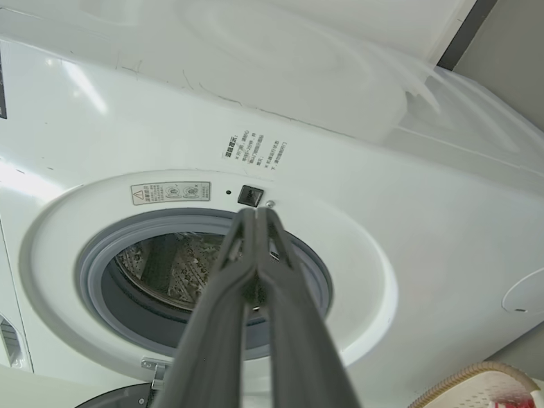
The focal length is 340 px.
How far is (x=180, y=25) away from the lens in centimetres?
36.7

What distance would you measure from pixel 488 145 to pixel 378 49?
39.7 centimetres

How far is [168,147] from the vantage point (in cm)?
28.2

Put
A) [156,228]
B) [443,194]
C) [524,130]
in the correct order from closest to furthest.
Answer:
[443,194]
[156,228]
[524,130]

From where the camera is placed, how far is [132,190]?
13.16 inches

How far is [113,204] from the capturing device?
34.4 cm

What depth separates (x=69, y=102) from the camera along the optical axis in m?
0.254

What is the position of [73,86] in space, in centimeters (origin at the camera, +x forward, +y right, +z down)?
(24.6, -15.0, -8.9)

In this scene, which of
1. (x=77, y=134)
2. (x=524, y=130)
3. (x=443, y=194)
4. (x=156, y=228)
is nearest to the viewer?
(x=77, y=134)

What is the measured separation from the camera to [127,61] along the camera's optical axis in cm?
25.2

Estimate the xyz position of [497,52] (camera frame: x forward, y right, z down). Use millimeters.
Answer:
(723, 472, -318)

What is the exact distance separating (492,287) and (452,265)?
0.253ft

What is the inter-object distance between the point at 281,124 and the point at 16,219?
0.290 m

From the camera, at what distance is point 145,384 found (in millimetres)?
559

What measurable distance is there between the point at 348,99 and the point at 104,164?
0.248 m

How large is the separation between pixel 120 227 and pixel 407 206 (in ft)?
0.981

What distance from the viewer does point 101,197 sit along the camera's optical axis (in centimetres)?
33.7

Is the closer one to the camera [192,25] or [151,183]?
[151,183]

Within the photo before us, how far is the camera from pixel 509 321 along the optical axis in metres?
0.480

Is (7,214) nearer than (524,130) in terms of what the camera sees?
Yes

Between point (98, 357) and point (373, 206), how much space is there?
19.89 inches

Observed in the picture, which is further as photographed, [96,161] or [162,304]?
[162,304]

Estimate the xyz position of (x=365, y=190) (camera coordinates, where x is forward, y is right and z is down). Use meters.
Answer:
(0.318, 0.085, -0.013)
